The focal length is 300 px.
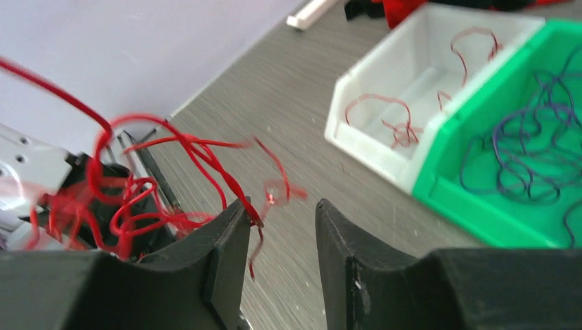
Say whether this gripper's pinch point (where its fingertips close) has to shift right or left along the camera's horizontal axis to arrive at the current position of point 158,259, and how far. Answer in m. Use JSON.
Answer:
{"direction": "left", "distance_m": 0.029}

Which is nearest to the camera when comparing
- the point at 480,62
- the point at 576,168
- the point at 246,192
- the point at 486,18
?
the point at 576,168

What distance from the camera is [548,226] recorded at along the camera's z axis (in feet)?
0.757

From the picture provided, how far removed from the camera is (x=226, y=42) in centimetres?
66.0

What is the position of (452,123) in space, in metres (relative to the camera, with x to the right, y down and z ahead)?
(0.129, -0.035, 0.231)

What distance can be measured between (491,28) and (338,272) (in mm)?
313

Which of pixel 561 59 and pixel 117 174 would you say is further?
pixel 117 174

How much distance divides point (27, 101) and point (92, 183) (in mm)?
353

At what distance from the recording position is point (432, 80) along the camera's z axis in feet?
1.189

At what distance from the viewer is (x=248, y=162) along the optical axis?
0.417 meters

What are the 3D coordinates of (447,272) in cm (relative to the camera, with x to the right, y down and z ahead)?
(1.8, 1.2, 3.3)

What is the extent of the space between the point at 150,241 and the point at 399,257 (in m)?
0.375

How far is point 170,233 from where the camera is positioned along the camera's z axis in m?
0.394

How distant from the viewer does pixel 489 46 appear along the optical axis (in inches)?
11.53

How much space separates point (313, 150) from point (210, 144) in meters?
0.170

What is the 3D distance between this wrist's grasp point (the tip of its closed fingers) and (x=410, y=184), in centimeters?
16.0

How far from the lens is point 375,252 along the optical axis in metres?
0.078

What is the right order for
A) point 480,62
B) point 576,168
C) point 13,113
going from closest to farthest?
point 576,168
point 480,62
point 13,113

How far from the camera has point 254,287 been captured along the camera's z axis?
308mm

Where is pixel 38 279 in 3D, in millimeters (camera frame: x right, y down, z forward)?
(-27, 12, 32)

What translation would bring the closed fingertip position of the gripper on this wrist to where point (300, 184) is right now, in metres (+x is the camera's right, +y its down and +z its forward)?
(0.019, 0.001, 0.210)

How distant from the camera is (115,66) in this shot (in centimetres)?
55.9

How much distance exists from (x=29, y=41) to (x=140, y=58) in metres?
0.165

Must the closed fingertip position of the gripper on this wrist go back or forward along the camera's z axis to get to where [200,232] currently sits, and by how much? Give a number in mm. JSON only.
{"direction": "back", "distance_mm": 52}

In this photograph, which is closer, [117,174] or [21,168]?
[21,168]

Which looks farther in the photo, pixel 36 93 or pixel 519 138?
pixel 36 93
